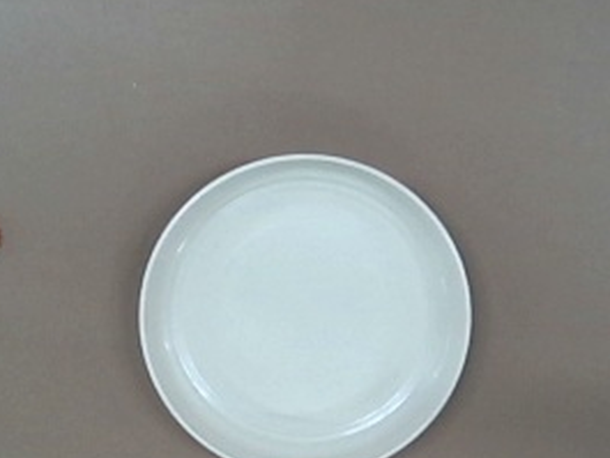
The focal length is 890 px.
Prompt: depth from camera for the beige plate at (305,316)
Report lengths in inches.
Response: about 21.6 inches

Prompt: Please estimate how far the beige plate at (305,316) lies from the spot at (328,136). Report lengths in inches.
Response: about 4.3 inches

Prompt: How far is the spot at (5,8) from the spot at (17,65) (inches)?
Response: about 1.3 inches

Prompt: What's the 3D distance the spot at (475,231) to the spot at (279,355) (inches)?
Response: about 5.6 inches

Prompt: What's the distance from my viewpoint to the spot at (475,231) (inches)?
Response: about 21.6 inches

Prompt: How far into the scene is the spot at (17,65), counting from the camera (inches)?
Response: about 21.4 inches

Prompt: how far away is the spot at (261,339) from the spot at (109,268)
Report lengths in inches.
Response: about 4.1 inches

